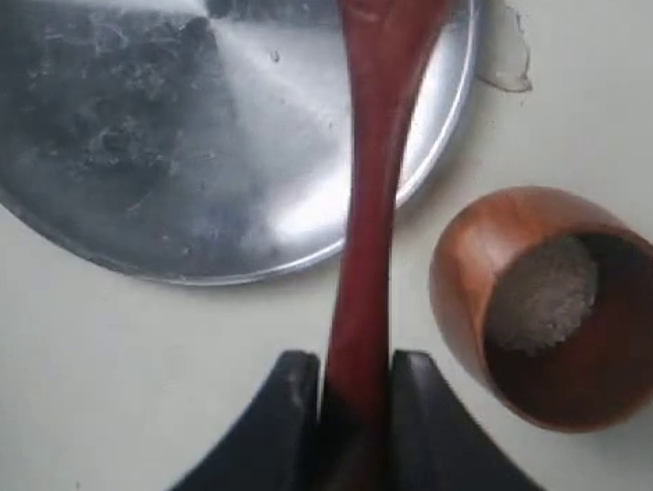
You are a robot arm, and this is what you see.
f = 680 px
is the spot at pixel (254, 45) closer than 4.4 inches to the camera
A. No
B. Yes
A
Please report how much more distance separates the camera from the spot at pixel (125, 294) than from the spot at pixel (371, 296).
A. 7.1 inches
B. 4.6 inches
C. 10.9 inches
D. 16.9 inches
A
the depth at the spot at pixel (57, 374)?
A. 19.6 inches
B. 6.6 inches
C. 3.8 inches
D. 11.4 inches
D
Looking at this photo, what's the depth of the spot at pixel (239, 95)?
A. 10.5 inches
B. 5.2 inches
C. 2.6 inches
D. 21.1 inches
A
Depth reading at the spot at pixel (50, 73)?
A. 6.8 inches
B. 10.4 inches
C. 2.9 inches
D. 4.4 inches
B
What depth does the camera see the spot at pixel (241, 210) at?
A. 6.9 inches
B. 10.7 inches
B
